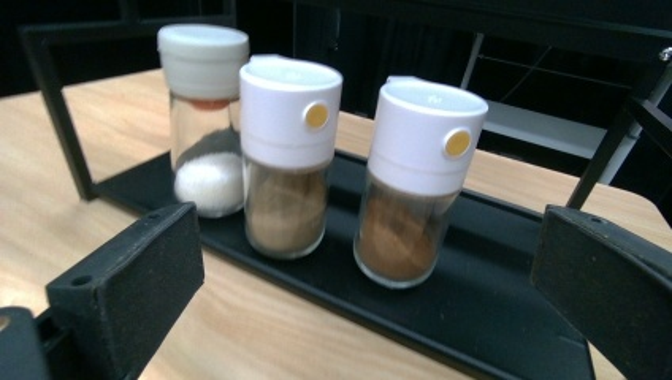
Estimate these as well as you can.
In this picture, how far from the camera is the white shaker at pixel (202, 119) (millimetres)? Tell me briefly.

Estimated at 237 millimetres.

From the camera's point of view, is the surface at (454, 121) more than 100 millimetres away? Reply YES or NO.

YES

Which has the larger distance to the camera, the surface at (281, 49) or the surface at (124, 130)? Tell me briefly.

I'd go with the surface at (281, 49).

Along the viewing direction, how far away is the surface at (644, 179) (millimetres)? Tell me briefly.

Roughly 1548 millimetres from the viewpoint.

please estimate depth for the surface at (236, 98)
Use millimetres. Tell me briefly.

Its depth is about 240 millimetres.

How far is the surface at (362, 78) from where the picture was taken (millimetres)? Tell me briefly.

It's 2116 millimetres away.

